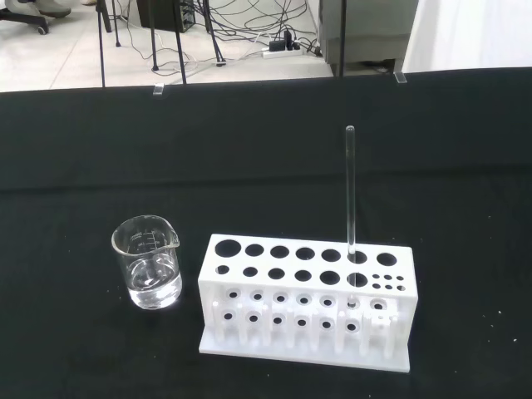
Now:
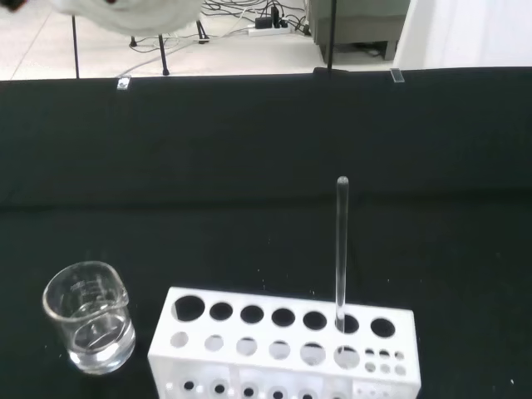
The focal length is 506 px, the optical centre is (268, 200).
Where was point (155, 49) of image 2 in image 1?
[176, 72]
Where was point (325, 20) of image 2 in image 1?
[335, 40]
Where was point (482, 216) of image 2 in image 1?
[475, 188]
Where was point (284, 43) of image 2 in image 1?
[297, 64]
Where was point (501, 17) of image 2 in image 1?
[496, 27]
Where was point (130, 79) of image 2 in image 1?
[164, 86]
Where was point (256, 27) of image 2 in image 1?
[270, 49]
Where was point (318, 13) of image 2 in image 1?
[329, 34]
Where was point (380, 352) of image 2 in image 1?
[384, 276]
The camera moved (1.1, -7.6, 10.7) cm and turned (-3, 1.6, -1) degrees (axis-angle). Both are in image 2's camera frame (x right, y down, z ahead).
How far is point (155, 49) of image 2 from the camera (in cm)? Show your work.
In image 1: (176, 72)
Lens distortion: small
Corrected for the turn = (176, 72) rotated by (3, -1.6, 1) degrees = (162, 41)
Shift in y = 41 − 49 = -8 px, too small to triangulate
Depth by eye ≈ 252.1 cm
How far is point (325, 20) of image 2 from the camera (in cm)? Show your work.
In image 1: (335, 40)
Lens distortion: small
Corrected for the turn = (335, 40) rotated by (3, -1.6, 1) degrees = (325, 12)
Shift in y = 12 − 20 = -8 px, too small to triangulate
Depth by eye ≈ 228.0 cm
